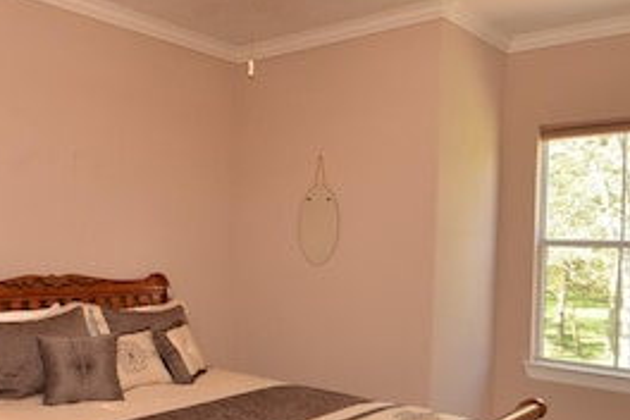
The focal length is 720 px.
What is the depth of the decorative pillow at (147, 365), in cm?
342.9
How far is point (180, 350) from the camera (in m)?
3.609
